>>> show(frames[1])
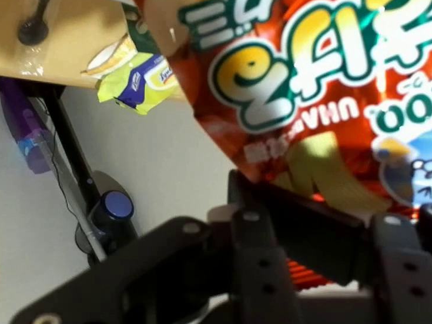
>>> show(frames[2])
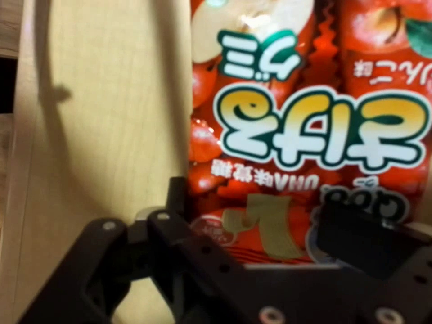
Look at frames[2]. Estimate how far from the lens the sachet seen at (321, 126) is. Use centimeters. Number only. 13.1
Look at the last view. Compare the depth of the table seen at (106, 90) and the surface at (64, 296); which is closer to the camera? surface at (64, 296)
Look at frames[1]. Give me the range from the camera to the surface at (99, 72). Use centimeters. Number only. 65.7
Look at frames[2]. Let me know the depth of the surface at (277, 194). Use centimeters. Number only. 13.9
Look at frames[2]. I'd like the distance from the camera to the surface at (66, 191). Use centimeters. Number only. 18.2
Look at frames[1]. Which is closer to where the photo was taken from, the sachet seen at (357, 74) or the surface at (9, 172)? sachet seen at (357, 74)
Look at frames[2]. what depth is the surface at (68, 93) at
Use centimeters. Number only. 17.1
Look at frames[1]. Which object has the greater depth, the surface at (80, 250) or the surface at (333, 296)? surface at (80, 250)
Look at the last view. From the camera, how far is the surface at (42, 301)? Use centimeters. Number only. 7.8
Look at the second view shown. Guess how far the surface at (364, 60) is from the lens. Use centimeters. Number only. 12.6
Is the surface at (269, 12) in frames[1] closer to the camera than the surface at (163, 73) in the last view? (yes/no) Yes.
